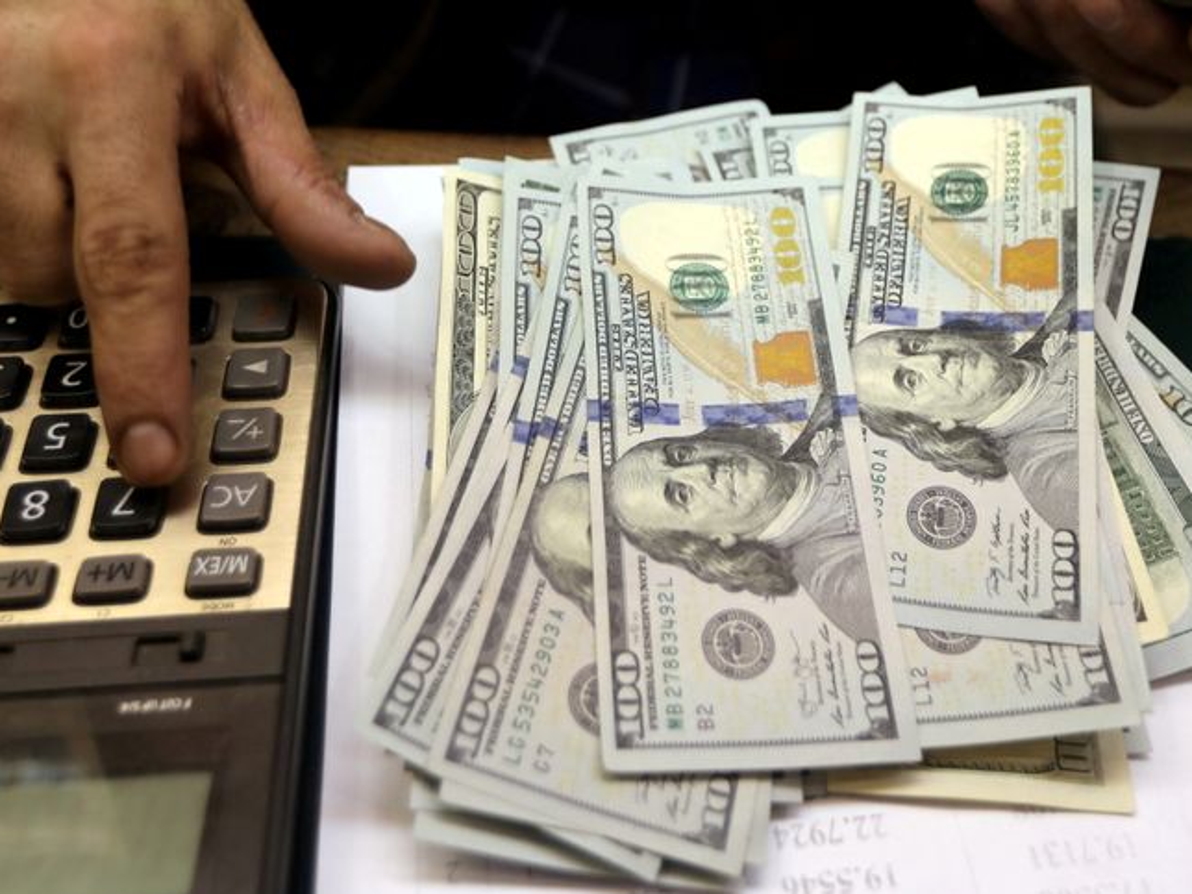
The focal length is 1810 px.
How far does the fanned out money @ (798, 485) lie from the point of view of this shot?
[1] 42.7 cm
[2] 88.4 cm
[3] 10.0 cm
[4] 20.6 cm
1
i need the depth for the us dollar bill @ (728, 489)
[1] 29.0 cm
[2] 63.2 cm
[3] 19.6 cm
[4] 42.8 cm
4
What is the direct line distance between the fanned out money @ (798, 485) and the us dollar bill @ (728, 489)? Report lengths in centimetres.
1.7 cm
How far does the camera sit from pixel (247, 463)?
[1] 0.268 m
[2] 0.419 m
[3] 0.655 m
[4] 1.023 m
2
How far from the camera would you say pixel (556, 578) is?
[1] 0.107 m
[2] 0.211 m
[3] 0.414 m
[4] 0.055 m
3
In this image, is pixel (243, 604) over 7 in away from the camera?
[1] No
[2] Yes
2
